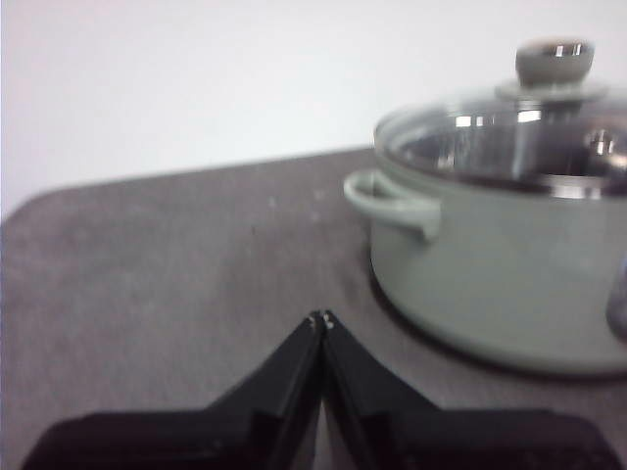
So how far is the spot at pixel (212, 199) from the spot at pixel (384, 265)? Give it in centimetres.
roughly 36.9 cm
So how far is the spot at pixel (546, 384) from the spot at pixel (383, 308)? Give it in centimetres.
roughly 13.0 cm
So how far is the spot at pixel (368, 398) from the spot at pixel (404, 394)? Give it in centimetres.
roughly 0.7 cm
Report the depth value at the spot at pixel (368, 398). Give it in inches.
roughly 3.2 in
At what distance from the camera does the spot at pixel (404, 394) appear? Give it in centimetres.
roughly 8.5 cm
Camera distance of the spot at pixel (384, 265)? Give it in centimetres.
roughly 33.3 cm
